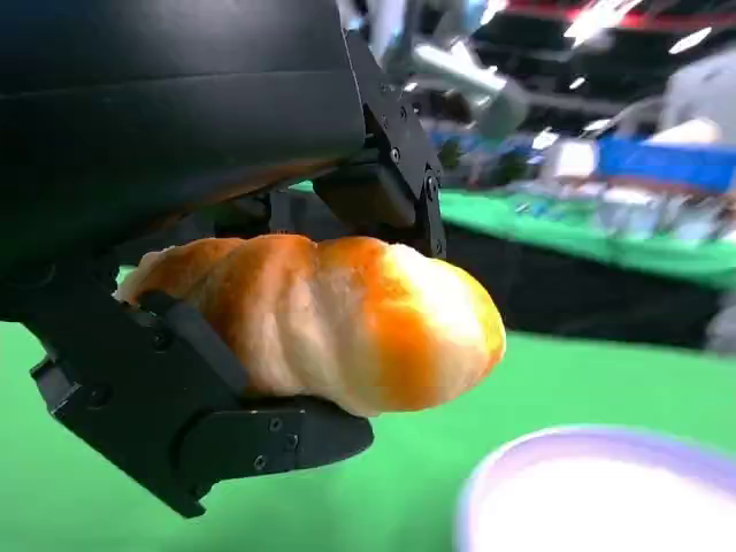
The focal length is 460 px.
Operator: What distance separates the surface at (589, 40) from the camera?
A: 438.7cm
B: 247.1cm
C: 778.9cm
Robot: A
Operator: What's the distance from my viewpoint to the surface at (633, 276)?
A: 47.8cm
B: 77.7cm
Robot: B
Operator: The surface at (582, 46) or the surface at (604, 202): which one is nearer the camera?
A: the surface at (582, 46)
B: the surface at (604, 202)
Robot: B
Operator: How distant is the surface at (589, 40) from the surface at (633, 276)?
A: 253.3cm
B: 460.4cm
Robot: B
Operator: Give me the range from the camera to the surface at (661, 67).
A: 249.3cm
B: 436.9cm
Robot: B
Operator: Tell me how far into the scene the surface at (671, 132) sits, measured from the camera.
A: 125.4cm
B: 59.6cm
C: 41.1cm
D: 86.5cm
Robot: D
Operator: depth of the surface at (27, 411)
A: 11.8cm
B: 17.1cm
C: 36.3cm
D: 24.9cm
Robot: D
